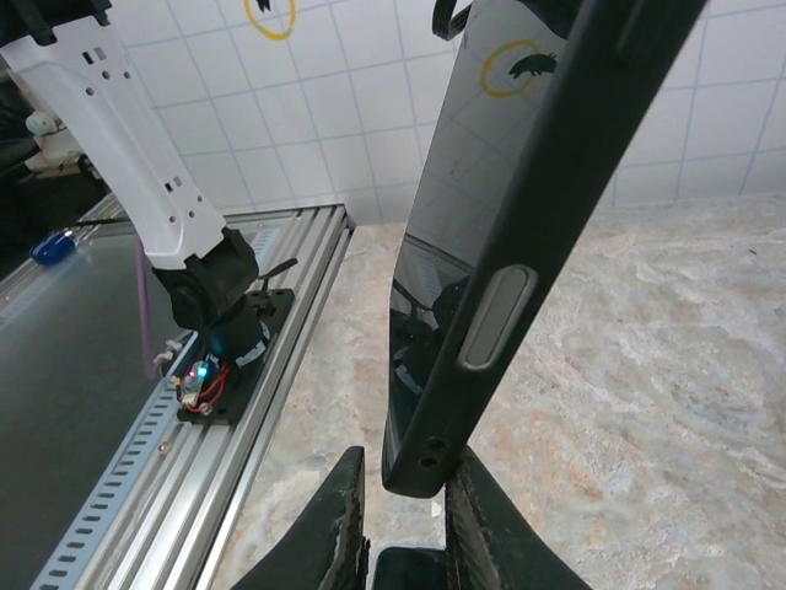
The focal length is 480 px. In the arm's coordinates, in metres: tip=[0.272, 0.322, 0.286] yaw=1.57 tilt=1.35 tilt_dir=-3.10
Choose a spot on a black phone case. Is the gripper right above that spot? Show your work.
Black phone case: pixel (553, 161)
Where the gripper would land: (408, 471)
Error right in the picture ≈ 0.026 m
Error up in the picture ≈ -0.003 m
Picture right, in the arm's axes = (cos(yaw), sin(yaw)) = (cos(1.57), sin(1.57)) = (0.001, 1.000)
Picture up, in the arm's axes = (-sin(yaw), cos(yaw)) = (-1.000, 0.001)
Move = error right × picture right + error up × picture up = 0.026 × (0.001, 1.000) + (-0.003) × (-1.000, 0.001) = (0.003, 0.026) m
Goal = tip + move = (0.272, 0.322) + (0.003, 0.026) = (0.275, 0.348) m
Distance to move = √(0.003² + 0.026²) = 0.026 m
Lined up (within 0.02 m)? 0.026 ≥ 0.02, so no
